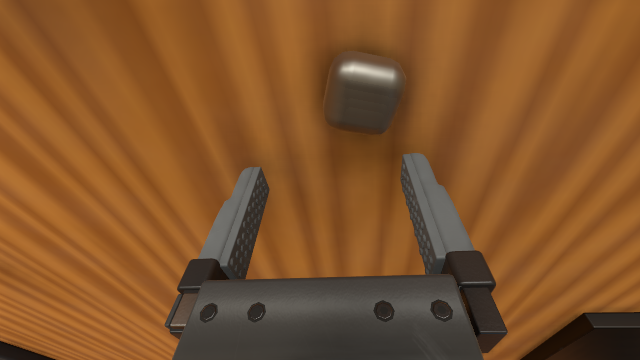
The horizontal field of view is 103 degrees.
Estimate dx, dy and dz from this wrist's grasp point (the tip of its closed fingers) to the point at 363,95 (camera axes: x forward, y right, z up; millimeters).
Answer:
(-36, 10, 28)

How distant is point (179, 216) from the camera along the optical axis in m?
0.182

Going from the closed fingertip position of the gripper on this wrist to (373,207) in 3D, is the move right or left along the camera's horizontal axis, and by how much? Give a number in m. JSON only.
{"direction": "right", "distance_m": 0.029}

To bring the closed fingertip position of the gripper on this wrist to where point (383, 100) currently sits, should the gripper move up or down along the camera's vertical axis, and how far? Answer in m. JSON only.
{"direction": "up", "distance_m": 0.026}

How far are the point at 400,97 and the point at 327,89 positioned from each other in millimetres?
28

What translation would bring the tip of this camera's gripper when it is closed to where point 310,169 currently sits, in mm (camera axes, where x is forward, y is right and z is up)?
(17, -11, 2)

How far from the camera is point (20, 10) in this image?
0.100 m

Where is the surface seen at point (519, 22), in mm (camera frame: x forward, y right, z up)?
(95, 74, 59)

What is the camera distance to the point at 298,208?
0.560 feet

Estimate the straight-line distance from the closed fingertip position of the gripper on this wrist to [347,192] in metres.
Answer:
0.033

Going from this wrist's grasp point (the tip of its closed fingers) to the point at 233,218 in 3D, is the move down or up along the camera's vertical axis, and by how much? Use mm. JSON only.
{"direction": "down", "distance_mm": 19}

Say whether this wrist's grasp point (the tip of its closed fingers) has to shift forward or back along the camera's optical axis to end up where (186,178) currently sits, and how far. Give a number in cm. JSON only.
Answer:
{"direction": "forward", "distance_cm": 2.7}

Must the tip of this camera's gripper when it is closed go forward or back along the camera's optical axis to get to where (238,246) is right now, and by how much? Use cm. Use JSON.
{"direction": "back", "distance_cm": 3.2}

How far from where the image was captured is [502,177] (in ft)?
0.476

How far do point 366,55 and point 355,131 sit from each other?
1.13 inches

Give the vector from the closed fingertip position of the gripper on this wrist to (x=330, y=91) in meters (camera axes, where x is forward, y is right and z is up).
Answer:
(-0.033, -0.002, 0.030)

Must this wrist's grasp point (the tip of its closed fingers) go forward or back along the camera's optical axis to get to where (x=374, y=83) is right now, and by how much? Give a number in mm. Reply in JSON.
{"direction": "back", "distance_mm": 39}

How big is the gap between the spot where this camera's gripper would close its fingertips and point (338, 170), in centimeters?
1.8

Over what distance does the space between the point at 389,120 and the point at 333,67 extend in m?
0.030

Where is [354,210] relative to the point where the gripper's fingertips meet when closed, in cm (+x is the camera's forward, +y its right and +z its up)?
(3.9, 1.7, -2.4)
